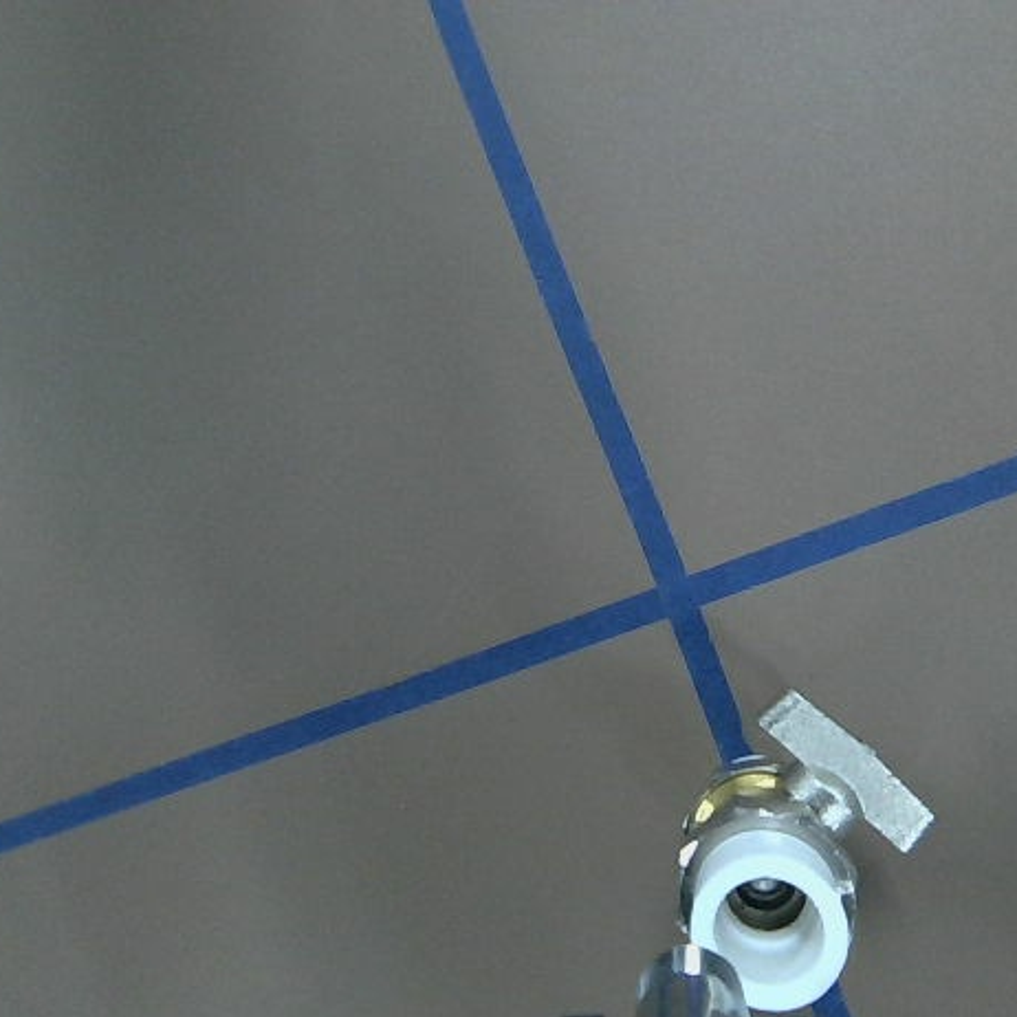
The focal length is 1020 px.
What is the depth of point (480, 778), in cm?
32.4
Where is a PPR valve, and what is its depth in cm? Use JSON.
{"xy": [764, 864], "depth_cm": 27.1}
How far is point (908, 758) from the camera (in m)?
0.303
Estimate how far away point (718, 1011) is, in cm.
17.4
